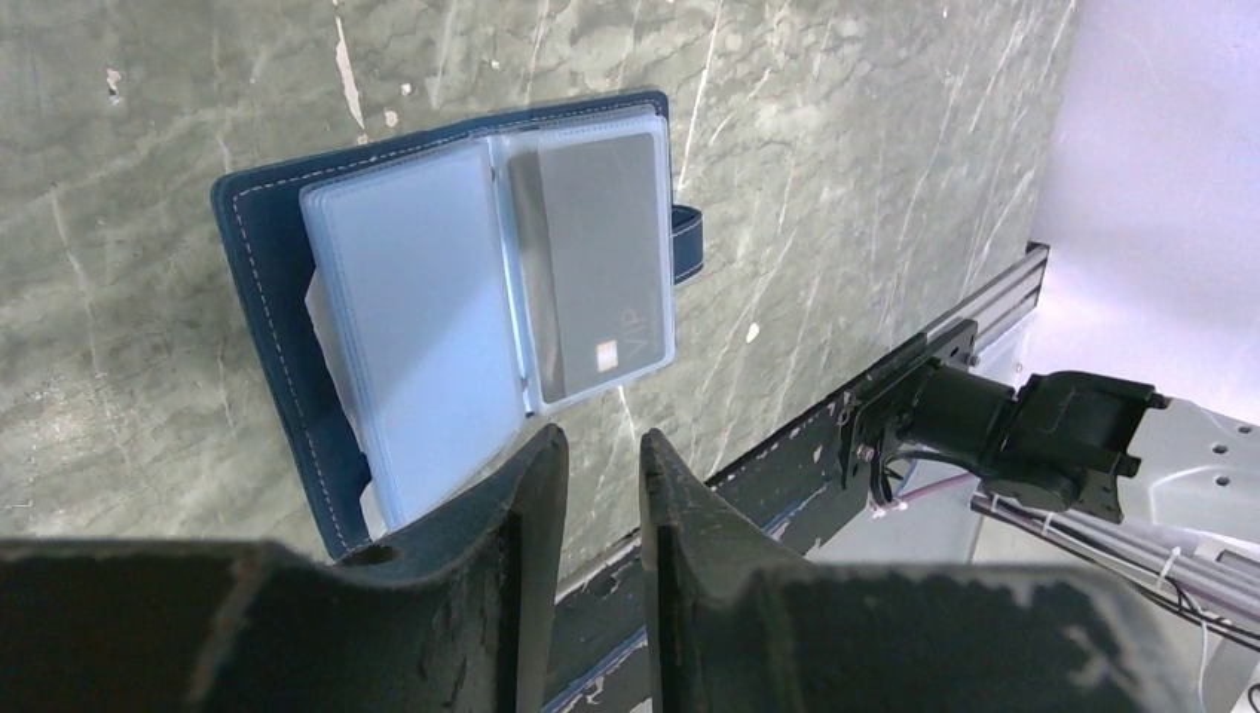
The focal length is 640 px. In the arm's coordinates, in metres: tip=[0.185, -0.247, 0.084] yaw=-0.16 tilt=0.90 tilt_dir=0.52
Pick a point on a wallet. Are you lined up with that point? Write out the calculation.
Wallet: at (517, 297)
Spot straight below the gripper: (467, 365)
Gap right in the image ≈ 0.024 m
Gap up in the image ≈ 0.014 m
Image right, in the arm's axes = (cos(yaw), sin(yaw)) = (cos(-0.16), sin(-0.16)) = (0.987, -0.159)
Image up, in the arm's axes = (-sin(yaw), cos(yaw)) = (0.159, 0.987)
Move = gap right × image right + gap up × image up = 0.024 × (0.987, -0.159) + 0.014 × (0.159, 0.987) = (0.026, 0.010) m
Goal = tip + move = (0.185, -0.247) + (0.026, 0.010) = (0.211, -0.237) m
Distance to move = √(0.026² + 0.010²) = 0.028 m
Lined up (within 0.02 m)? 0.028 ≥ 0.02, so no
